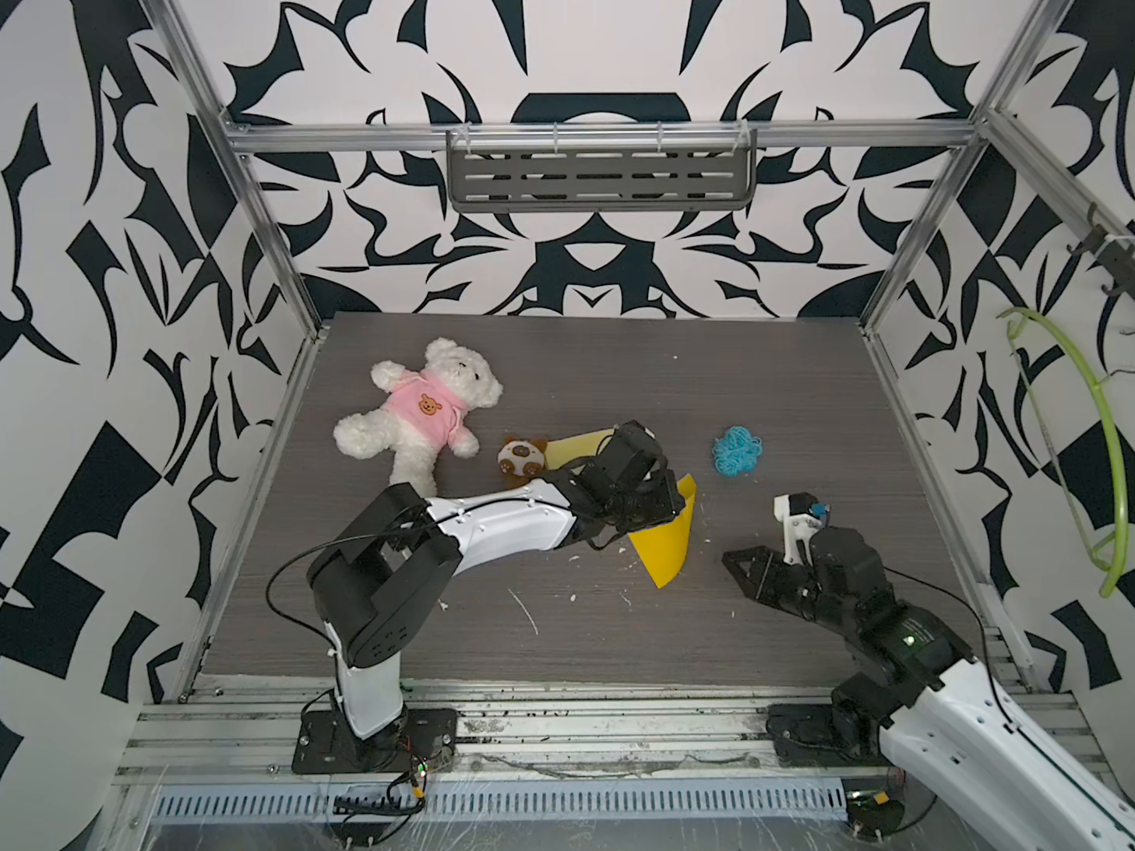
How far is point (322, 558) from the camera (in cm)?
49.9
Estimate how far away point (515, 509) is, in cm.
57.8
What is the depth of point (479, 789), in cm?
72.1
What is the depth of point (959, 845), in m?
0.69
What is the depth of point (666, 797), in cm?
72.0
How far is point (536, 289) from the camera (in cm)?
121.3
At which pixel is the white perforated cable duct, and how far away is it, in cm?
(167, 803), 71.1 cm
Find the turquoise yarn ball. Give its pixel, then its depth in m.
(736, 452), 0.999 m
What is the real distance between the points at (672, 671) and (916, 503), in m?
0.51
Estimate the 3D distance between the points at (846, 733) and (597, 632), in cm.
32.9
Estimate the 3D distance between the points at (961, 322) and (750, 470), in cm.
44.1
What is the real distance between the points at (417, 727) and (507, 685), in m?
0.13
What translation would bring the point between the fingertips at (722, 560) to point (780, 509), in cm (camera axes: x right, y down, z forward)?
6.4, -7.8, -4.3
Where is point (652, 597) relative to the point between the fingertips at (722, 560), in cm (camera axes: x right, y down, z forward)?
-8.6, 7.6, 6.9
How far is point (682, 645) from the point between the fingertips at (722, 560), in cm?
14.3
